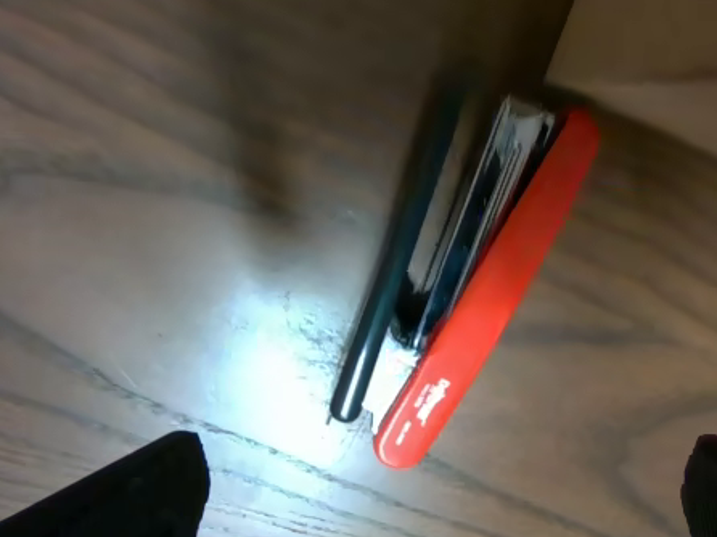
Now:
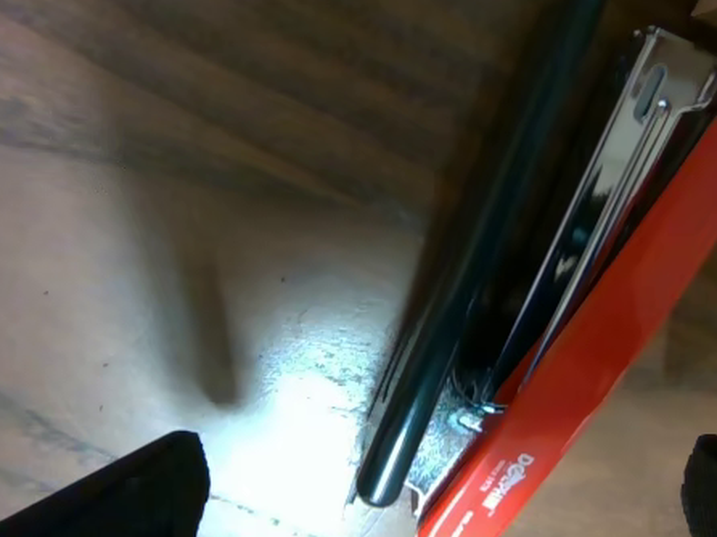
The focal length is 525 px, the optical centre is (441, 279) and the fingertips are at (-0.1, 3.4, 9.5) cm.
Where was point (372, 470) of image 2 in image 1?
[339, 396]
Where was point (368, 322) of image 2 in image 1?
[337, 299]
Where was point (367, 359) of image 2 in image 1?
[336, 324]
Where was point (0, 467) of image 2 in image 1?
[73, 412]
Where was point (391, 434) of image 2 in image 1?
[351, 369]
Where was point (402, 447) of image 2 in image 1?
[359, 378]
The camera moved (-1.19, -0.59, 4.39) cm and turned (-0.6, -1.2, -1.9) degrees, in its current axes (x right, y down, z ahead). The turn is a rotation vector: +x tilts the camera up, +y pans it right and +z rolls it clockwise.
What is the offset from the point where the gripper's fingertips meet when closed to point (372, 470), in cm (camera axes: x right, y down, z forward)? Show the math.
Same point in image 1: (339, 396)
Lens distortion: small
Without the rotation = (339, 396) rotated by (0.6, 1.2, 1.9) degrees = (347, 387)
Disparity in y = 387 − 470 = -83 px
Pixels from centre = 387 − 279 = 108 px
Depth = (focal length × move down − pixels from centre × move ahead) / disparity = (525 × (-0.59) − 108 × 4.39) / (-83) = (-309.75 − 474.12) / (-83) = -783.87 / (-83) = 9.4 cm
Right of the camera = (x − centre x) × depth / focal length = (372 − 441) × 9.4 / 525 = -1.2 cm
Down from the camera = (y − centre y) × depth / focal length = (470 − 279) × 9.4 / 525 = 3.4 cm
From the fingertips = (right, down, depth) − fingertips = (-1.2, 3.4, 9.4) − (-0.1, 3.4, 9.5) = (-1.1, 0.0, -0.1) cm
Would the fingertips close on that exact spot? yes
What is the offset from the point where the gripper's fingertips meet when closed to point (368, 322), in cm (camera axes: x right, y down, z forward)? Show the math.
Same point in image 1: (337, 299)
Lens distortion: small
Without the rotation = (337, 299) rotated by (0.6, 1.2, 1.9) degrees = (348, 290)
Disparity in y = 290 − 322 = -32 px
Pixels from centre = 290 − 279 = 11 px
Depth = (focal length × move down − pixels from centre × move ahead) / disparity = (525 × (-0.59) − 11 × 4.39) / (-32) = (-309.75 − 48.29) / (-32) = -358.04 / (-32) = 11.2 cm
Right of the camera = (x − centre x) × depth / focal length = (368 − 441) × 11.2 / 525 = -1.6 cm
Down from the camera = (y − centre y) × depth / focal length = (322 − 279) × 11.2 / 525 = 0.9 cm
From the fingertips = (right, down, depth) − fingertips = (-1.6, 0.9, 11.2) − (-0.1, 3.4, 9.5) = (-1.5, -2.5, 1.7) cm
Would the fingertips close on that exact spot? no
